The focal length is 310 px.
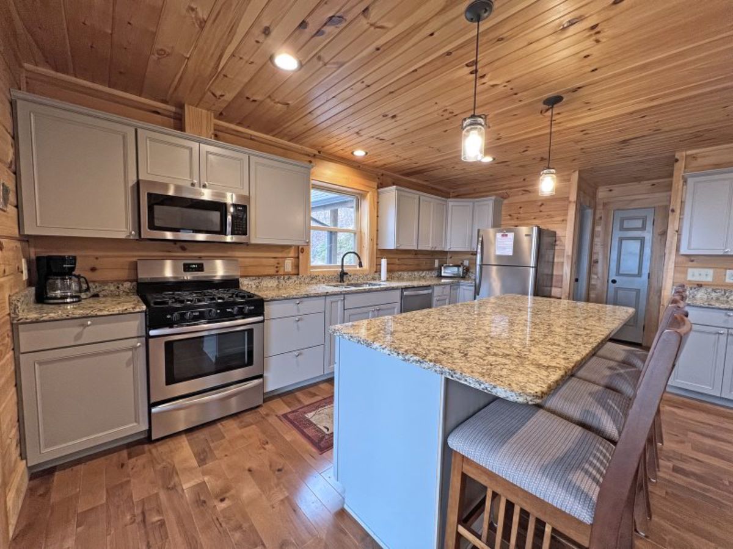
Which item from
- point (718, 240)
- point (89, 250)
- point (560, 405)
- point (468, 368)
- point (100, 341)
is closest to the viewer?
point (468, 368)

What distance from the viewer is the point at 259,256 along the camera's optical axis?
298 cm

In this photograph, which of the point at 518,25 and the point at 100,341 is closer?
the point at 518,25

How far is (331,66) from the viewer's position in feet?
6.00

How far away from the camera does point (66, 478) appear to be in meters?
1.67

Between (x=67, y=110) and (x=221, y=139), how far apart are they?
3.34 ft

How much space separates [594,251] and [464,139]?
14.6 feet

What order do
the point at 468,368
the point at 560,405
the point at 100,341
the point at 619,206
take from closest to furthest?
the point at 468,368, the point at 560,405, the point at 100,341, the point at 619,206

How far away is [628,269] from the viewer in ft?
14.4

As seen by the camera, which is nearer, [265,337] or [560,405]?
[560,405]

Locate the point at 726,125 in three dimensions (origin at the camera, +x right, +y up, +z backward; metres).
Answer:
(2.89, 1.20, -2.46)

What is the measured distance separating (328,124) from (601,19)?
1906 millimetres

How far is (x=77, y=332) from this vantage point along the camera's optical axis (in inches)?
66.6

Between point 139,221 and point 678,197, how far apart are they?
477cm

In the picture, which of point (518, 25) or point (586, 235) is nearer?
point (518, 25)

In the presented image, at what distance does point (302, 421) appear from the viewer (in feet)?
7.44

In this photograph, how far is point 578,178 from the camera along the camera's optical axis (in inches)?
151

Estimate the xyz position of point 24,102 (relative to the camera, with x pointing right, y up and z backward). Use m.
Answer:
(-1.89, 0.95, -1.70)

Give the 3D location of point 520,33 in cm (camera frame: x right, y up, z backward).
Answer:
(76, 120, -152)

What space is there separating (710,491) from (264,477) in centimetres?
243

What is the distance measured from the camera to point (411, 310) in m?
3.79

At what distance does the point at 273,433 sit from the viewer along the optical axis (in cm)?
213

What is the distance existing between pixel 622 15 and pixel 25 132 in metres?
3.12
